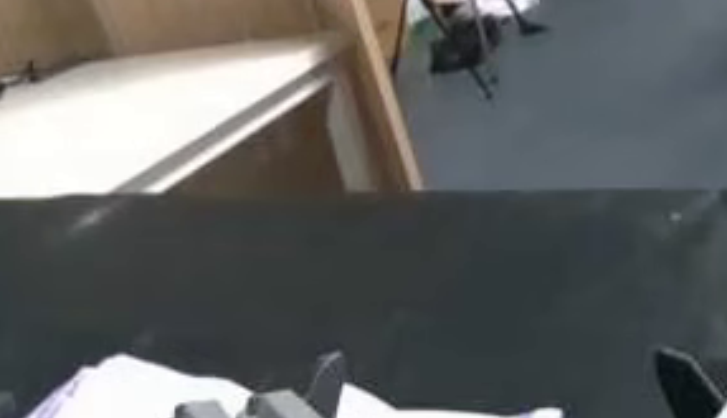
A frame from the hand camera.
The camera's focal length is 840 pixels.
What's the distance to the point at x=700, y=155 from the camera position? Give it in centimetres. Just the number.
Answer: 235.3
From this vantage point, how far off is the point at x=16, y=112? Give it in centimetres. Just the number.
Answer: 140.7
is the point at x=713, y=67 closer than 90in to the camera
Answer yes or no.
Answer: no
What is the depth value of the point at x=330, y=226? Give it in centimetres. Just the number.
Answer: 64.3
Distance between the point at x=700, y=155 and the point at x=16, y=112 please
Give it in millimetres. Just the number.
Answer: 1811
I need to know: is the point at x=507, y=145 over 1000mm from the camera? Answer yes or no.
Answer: yes
